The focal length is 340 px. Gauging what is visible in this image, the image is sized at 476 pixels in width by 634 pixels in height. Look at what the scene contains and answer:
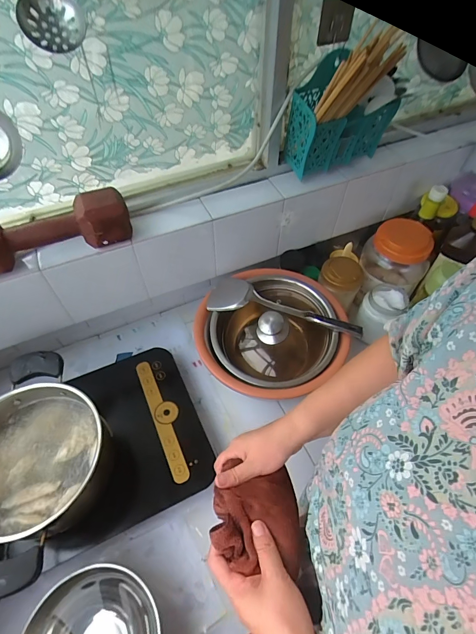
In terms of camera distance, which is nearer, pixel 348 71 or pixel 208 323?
pixel 348 71

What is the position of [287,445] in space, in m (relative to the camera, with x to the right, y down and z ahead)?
(0.062, 0.161, 0.431)

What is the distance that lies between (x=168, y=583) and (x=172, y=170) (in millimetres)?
686

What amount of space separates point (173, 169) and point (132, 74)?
0.160m

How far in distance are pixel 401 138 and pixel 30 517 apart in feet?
3.259

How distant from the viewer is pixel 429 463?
9.54 inches

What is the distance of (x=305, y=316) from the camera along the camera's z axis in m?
0.660

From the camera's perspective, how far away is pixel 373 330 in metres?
0.721

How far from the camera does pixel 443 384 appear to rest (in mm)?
259

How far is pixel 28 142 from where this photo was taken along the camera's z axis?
0.499 meters

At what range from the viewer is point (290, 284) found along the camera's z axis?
71.7 cm

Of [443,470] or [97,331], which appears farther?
[97,331]

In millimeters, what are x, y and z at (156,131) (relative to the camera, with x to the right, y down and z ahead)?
(-135, -307, 569)

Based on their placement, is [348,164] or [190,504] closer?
[190,504]

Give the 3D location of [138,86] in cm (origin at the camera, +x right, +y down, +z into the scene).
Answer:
(-14.9, -34.3, 51.1)

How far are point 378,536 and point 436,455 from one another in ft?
0.249

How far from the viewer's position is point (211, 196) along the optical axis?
2.144 ft

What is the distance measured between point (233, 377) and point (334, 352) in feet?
0.634

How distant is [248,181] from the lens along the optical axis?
0.682 metres

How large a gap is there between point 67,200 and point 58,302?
0.582 feet

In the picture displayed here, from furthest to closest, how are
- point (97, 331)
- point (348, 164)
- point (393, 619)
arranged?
1. point (97, 331)
2. point (348, 164)
3. point (393, 619)

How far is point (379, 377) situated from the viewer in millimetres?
432

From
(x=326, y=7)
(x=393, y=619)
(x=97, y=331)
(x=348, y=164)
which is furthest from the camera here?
(x=97, y=331)
